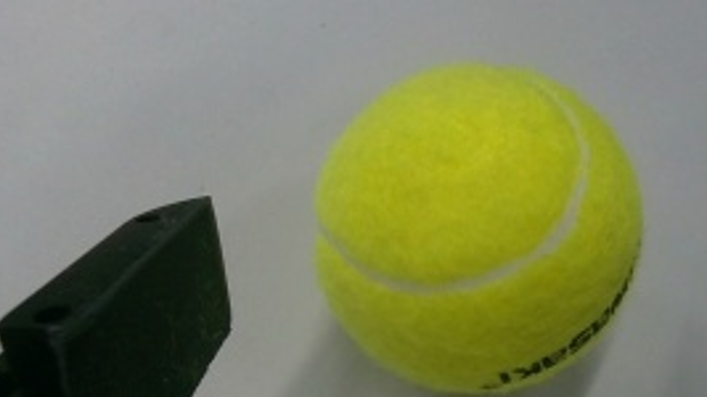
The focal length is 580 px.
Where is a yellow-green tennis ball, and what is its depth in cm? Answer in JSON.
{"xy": [477, 199], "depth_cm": 8.9}
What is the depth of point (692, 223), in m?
0.17
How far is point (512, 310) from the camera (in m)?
0.09
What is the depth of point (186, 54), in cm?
17.2
